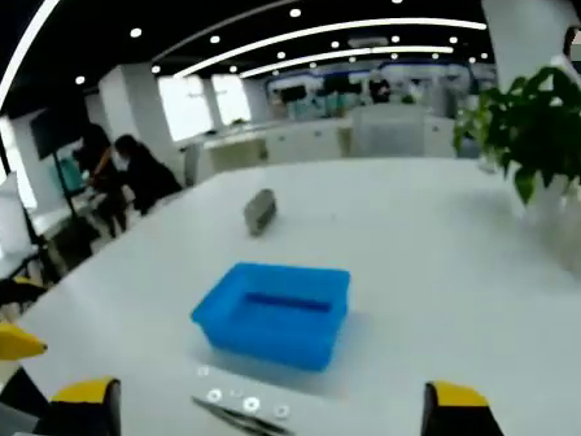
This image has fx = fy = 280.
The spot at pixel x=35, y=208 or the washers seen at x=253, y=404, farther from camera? spot at pixel x=35, y=208
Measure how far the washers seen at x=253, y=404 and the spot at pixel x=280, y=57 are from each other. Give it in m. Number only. 5.73
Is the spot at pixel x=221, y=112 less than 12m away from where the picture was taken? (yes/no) yes
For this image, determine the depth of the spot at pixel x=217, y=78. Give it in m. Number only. 4.90
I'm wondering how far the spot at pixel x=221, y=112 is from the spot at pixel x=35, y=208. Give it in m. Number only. 3.75
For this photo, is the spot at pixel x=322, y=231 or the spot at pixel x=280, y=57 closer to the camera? spot at pixel x=322, y=231
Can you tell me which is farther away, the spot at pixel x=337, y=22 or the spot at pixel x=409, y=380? spot at pixel x=337, y=22
